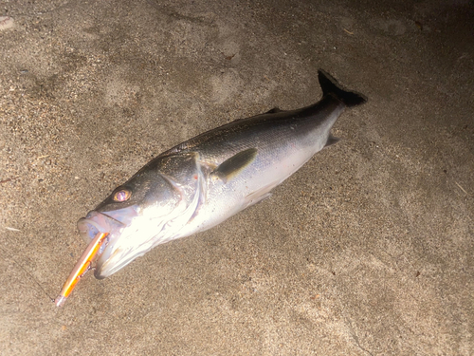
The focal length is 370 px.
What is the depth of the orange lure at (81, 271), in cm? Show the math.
Edge pixels: (102, 232), (57, 306)
Actual size: about 11.8 cm
Size in pixels = sqrt((102 - 57)^2 + (306 - 232)^2) = 87 px
Depth = focal length * actual size / size in pixels = 370 * 11.8 / 87 = 50.2 cm
